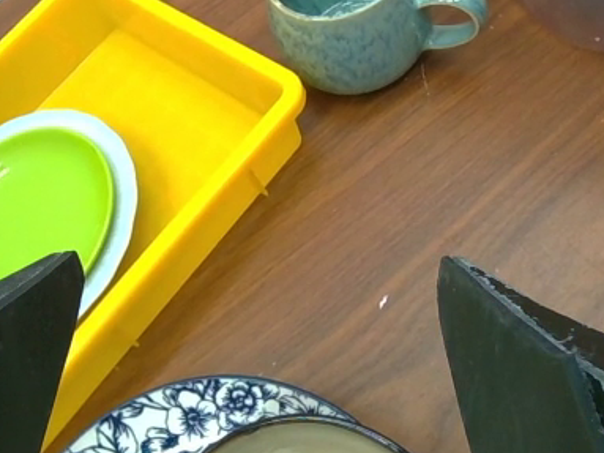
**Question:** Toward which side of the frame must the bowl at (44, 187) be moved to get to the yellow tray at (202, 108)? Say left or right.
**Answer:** Right

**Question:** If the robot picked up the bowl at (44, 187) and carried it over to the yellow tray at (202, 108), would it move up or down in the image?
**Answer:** Up

